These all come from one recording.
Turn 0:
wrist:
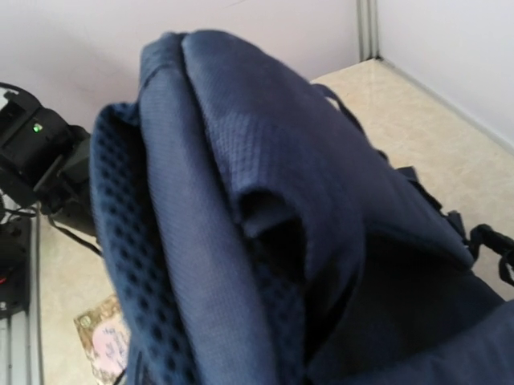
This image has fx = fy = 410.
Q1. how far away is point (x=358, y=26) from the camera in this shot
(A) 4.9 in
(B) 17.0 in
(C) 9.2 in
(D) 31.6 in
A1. D

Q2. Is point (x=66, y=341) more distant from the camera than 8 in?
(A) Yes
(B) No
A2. A

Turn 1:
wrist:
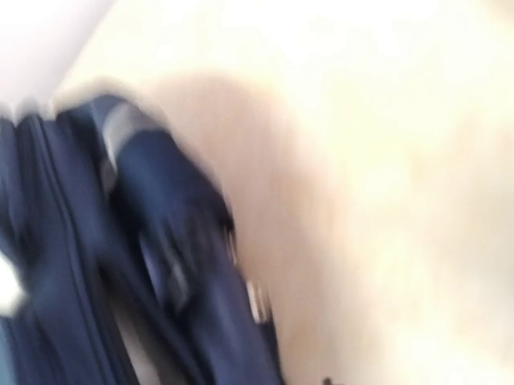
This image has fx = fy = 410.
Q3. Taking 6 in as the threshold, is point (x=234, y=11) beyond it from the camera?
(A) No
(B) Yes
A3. B

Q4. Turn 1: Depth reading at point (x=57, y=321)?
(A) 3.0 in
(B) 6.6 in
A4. B

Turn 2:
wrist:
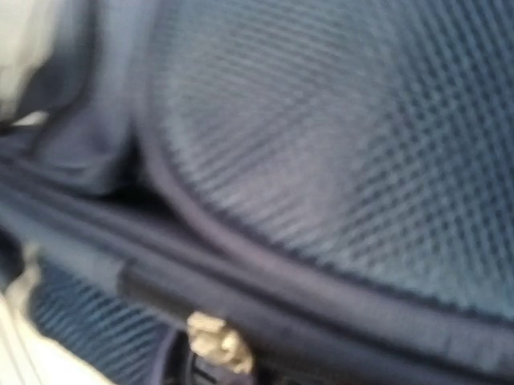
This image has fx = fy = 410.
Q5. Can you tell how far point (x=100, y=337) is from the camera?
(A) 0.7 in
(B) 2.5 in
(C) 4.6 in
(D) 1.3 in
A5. C

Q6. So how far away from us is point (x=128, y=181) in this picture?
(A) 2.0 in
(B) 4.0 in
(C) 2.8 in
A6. B

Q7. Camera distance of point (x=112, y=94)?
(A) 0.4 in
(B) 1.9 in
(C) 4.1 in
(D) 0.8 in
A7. C

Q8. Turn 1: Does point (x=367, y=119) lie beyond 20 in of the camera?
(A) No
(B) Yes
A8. A

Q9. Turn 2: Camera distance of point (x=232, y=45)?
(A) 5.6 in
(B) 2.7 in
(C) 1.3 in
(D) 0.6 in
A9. B

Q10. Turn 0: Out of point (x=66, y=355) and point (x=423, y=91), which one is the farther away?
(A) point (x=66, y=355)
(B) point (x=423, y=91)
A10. B

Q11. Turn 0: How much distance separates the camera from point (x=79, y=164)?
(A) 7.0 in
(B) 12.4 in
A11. B

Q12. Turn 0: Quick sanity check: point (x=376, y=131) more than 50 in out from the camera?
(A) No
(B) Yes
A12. A

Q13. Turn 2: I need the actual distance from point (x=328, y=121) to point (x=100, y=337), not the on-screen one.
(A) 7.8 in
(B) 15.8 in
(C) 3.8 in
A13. C

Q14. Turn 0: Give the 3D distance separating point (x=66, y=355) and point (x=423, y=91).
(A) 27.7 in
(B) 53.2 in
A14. A

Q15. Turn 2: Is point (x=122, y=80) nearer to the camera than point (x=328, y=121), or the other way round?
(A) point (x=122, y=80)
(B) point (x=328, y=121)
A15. B

